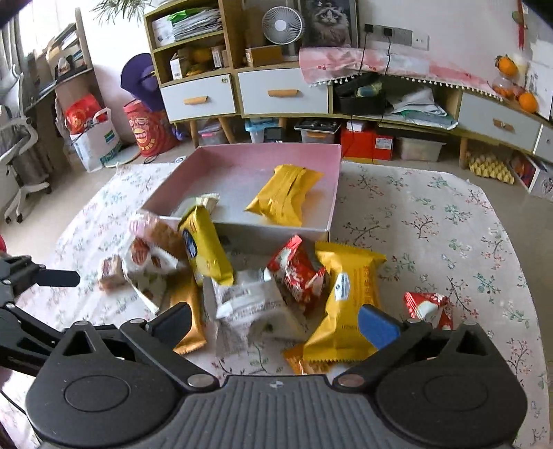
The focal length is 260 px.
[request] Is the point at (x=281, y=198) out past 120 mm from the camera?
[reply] yes
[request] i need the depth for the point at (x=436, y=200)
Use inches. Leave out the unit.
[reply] 12.9
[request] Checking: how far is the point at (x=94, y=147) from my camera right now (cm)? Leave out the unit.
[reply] 123.9
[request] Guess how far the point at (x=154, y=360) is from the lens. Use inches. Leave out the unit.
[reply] 2.4
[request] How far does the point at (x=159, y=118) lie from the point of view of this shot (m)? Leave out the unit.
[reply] 1.162
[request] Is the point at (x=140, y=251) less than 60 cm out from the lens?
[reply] yes
